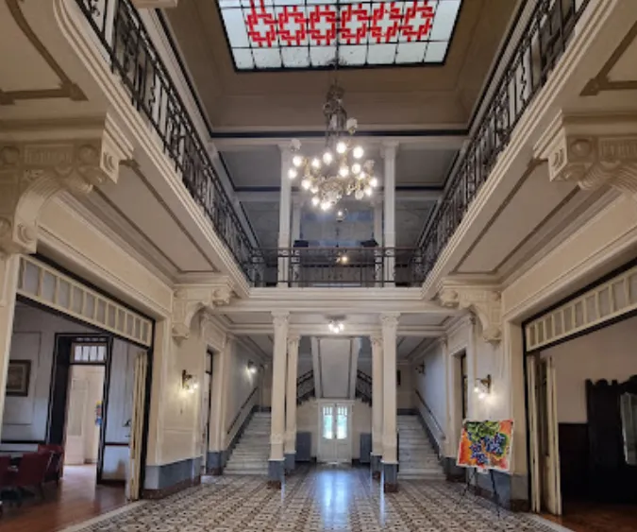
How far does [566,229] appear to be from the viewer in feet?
21.7

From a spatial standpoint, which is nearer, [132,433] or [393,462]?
[132,433]

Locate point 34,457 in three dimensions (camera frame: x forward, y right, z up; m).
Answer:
(8.45, -3.92, -2.64)

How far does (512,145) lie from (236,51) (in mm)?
7535

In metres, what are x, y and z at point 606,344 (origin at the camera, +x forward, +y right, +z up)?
(10.27, 4.83, -1.31)

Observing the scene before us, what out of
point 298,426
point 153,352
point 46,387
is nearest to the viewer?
point 153,352

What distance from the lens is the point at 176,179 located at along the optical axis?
598cm

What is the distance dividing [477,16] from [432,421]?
9731mm

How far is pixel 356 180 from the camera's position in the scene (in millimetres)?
7848

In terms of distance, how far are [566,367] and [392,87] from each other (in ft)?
19.9

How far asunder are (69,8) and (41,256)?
118 inches

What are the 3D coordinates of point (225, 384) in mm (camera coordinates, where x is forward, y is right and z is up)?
(13375, -2039, -2574)

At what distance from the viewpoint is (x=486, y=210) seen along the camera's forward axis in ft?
20.5

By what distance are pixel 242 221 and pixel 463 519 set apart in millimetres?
9589

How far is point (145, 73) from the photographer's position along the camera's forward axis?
630 cm

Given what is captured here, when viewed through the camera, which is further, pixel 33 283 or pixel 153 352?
pixel 153 352

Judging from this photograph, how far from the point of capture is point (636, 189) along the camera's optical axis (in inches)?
184

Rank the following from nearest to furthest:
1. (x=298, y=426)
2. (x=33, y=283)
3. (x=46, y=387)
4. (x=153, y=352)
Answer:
(x=33, y=283)
(x=153, y=352)
(x=46, y=387)
(x=298, y=426)

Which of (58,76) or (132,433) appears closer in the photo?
(58,76)

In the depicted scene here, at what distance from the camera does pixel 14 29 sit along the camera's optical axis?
11.4 feet

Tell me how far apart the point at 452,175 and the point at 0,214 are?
10.3 meters

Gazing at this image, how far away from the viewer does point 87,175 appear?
4742mm

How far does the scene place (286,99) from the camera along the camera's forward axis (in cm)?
1212
